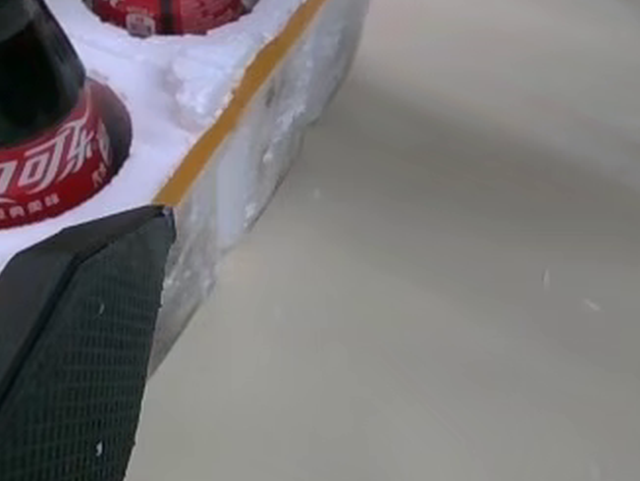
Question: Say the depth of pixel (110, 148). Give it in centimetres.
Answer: 23 cm.

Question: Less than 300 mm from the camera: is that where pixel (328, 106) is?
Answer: No.

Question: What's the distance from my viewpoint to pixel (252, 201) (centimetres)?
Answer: 31 cm from the camera.

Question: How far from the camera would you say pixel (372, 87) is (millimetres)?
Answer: Looks like 382 mm.

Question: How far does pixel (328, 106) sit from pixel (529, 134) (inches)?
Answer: Best guess: 4 in.

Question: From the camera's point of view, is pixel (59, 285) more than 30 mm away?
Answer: Yes.

